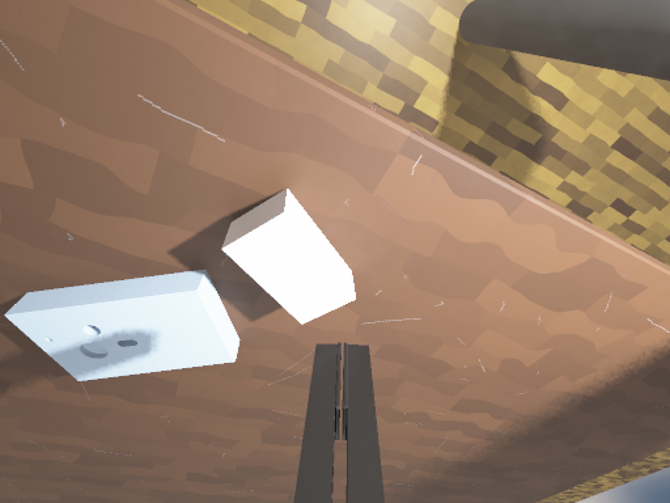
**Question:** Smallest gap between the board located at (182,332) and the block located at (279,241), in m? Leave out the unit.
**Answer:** 0.037

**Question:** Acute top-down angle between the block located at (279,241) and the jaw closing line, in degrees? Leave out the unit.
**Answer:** 59

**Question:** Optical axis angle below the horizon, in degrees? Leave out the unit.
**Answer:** 53

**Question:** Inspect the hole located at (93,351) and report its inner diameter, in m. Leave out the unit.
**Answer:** 0.017

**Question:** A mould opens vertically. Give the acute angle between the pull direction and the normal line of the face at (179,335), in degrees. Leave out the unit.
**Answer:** 0

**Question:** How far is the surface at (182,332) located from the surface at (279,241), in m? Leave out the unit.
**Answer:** 0.104

